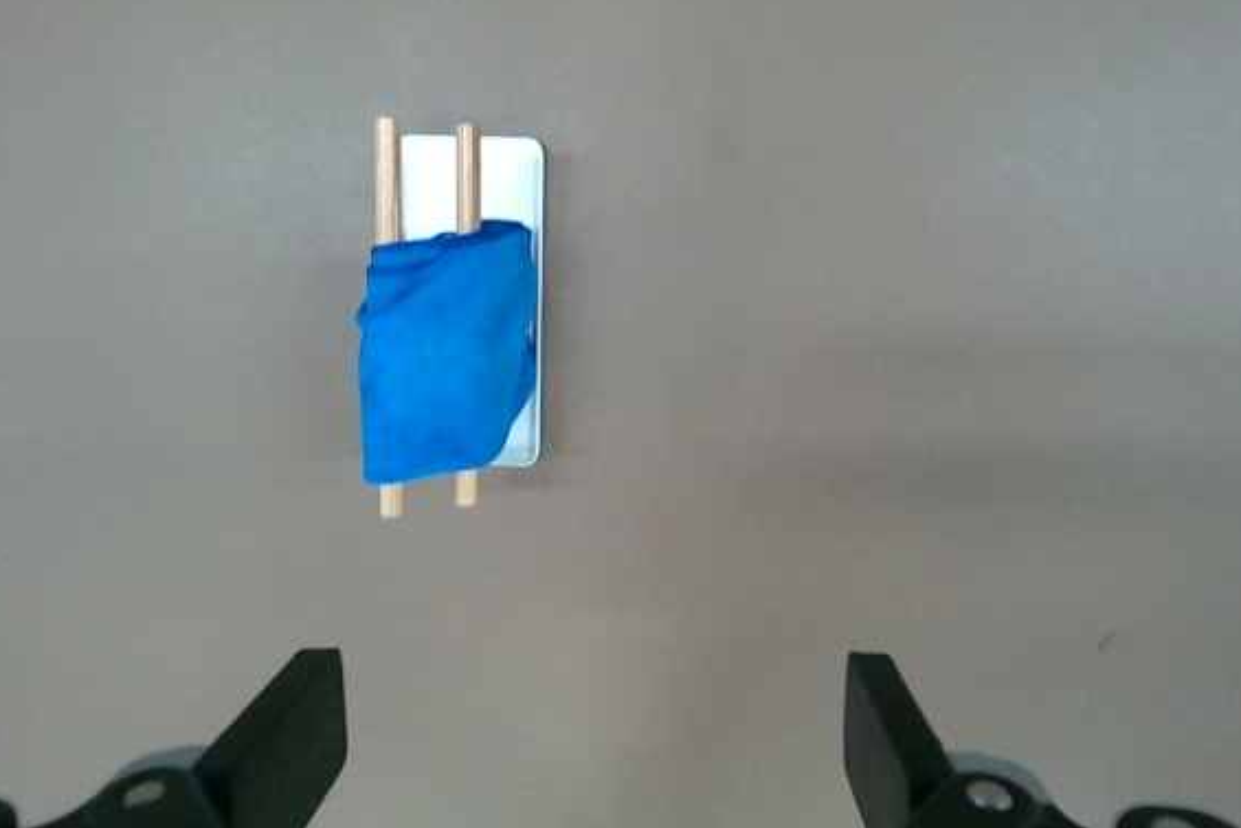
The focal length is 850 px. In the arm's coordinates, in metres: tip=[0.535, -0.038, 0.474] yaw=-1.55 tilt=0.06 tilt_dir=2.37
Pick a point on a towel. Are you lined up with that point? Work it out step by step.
Towel: pixel (449, 306)
Going straight down, the gripper lands at: (660, 383)
Offset right in the image ≈ -0.124 m
Offset up in the image ≈ 0.065 m
Image right, in the arm's axes = (cos(yaw), sin(yaw)) = (cos(-1.55), sin(-1.55)) = (0.021, -1.000)
Image up, in the arm's axes = (-sin(yaw), cos(yaw)) = (1.000, 0.021)
Move = offset right × image right + offset up × image up = -0.124 × (0.021, -1.000) + 0.065 × (1.000, 0.021) = (0.062, 0.125) m
New position = tip + move = (0.535, -0.038) + (0.062, 0.125) = (0.597, 0.087) m
Length of the move = √(0.062² + 0.125²) = 0.140 m
Lined up (within 0.02 m)? 0.140 ≥ 0.02, so no
